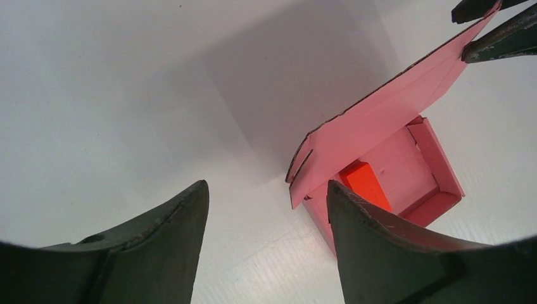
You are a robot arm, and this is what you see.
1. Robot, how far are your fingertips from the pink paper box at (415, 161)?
176 mm
